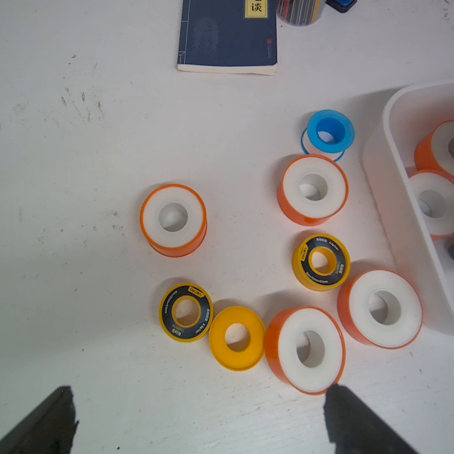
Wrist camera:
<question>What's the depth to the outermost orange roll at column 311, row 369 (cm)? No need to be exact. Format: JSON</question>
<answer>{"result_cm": 25}</answer>
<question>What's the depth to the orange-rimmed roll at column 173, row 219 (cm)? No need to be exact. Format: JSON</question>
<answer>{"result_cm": 32}</answer>
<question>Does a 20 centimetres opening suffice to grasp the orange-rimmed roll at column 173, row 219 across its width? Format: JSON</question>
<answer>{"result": true}</answer>
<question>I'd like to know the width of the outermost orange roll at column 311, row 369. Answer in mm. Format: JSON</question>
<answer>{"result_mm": 75}</answer>
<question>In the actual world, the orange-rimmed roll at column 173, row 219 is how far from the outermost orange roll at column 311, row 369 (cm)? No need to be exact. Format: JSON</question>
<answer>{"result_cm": 20}</answer>
